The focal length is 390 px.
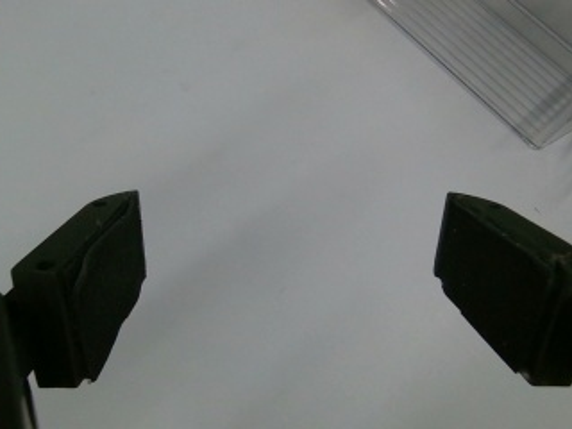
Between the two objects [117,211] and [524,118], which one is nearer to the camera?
[117,211]

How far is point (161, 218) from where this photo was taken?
0.789ft

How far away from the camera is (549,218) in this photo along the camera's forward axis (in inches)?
11.71

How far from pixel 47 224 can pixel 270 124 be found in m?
0.16

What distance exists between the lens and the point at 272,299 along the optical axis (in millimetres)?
236

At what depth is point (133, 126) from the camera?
0.26 m

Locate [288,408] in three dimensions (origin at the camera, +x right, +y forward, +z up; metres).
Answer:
(0.001, 0.217, -0.109)

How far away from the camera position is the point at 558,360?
0.246 feet

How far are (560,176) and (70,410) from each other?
1.222ft

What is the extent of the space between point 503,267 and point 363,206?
0.627ft

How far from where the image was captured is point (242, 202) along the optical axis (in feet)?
0.83

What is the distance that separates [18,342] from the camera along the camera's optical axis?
61 millimetres

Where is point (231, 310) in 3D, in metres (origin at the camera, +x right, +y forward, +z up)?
(-0.033, 0.229, -0.057)

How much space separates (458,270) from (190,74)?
0.25 meters

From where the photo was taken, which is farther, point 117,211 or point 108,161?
point 108,161

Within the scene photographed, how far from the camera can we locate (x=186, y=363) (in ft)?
0.70

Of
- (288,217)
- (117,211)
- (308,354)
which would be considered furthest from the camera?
(288,217)
